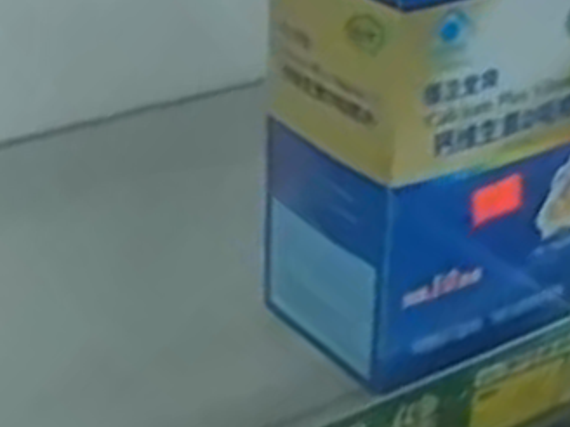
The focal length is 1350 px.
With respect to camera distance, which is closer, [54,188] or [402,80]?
[402,80]

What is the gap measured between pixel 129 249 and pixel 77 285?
0.125ft

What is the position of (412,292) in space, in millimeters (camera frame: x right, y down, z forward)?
(41, 25, 429)

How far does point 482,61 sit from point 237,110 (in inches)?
9.50

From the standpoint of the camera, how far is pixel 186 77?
981 millimetres

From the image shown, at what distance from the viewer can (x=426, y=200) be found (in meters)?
0.412

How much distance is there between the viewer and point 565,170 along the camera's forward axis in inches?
17.70

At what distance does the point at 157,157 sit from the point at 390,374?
9.76 inches

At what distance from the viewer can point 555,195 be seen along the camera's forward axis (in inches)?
17.80

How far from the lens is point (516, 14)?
40.3 cm

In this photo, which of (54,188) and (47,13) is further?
(47,13)

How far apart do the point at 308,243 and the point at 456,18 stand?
100 millimetres

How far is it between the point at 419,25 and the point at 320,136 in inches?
2.28

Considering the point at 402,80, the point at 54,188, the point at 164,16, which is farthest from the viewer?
the point at 164,16

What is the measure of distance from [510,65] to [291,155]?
8.0 cm

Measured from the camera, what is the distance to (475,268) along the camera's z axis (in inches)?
17.34

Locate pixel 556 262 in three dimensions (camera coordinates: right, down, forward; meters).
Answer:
(0.094, 0.017, 0.464)

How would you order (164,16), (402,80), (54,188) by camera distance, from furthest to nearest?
(164,16), (54,188), (402,80)

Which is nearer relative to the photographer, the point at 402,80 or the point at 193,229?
the point at 402,80

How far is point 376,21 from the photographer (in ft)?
1.278

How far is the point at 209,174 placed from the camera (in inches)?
25.87

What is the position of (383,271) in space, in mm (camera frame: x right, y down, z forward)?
(31, 18, 426)

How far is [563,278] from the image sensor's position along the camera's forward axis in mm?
469
